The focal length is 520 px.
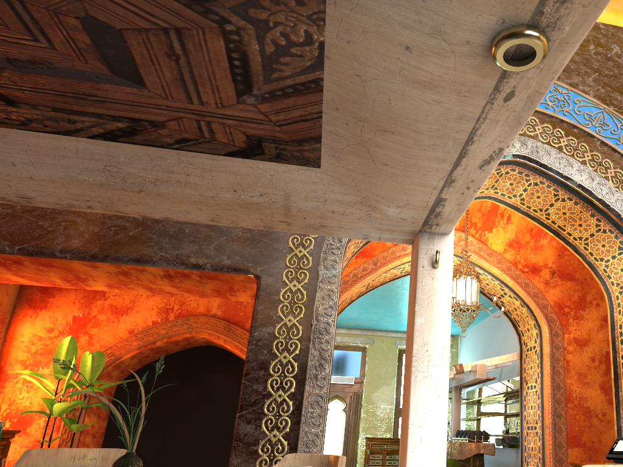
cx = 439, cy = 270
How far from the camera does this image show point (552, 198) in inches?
253

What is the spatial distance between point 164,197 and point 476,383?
26.7 ft

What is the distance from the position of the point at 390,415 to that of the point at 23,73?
14435mm

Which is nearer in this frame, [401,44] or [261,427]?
[401,44]

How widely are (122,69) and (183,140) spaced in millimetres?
480

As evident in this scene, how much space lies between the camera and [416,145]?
7.20 ft

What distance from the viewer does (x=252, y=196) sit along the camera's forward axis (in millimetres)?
2752

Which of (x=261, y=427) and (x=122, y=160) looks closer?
(x=122, y=160)

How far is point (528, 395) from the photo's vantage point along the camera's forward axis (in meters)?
9.25

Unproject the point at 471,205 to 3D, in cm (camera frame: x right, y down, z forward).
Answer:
(58, -111, 876)

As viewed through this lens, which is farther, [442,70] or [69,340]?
[69,340]

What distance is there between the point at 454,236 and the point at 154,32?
7219 millimetres

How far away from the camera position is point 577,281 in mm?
9321

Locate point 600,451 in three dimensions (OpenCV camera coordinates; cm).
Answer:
(275, 297, 849)

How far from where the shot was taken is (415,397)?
283 cm

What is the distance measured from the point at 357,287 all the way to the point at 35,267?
4.30 metres

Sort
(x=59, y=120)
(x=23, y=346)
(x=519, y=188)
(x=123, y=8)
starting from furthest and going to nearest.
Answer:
(x=23, y=346) → (x=519, y=188) → (x=59, y=120) → (x=123, y=8)

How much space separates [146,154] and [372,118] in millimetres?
1209

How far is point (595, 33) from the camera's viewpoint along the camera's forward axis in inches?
269

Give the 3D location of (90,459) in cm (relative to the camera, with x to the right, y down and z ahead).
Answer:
(-212, 117, 320)

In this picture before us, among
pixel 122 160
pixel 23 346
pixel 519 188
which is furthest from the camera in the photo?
pixel 23 346

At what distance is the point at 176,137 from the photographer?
2365 mm

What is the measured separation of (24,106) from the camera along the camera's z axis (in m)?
2.17
